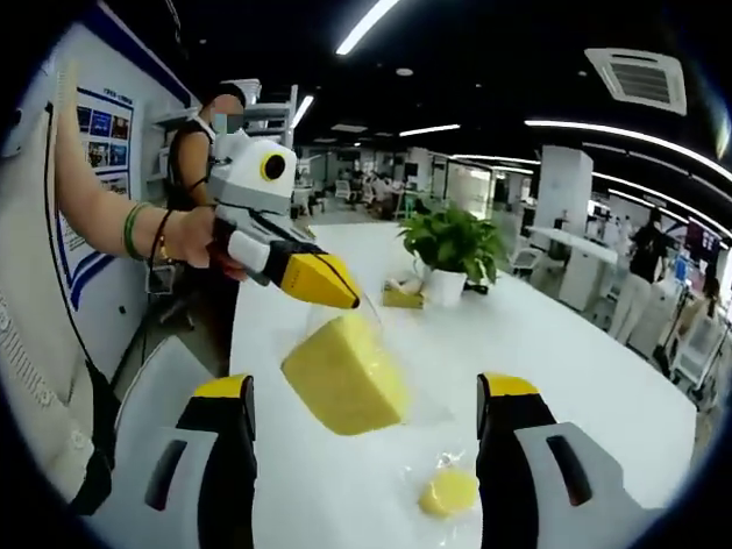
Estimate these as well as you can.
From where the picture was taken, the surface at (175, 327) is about 156.5 cm away.
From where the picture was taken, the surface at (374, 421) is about 15.1 cm away.
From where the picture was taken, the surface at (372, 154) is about 576.3 cm away.
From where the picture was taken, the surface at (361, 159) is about 583.5 cm away.
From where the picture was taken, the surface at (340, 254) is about 122.7 cm away.
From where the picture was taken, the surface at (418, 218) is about 75.3 cm away.
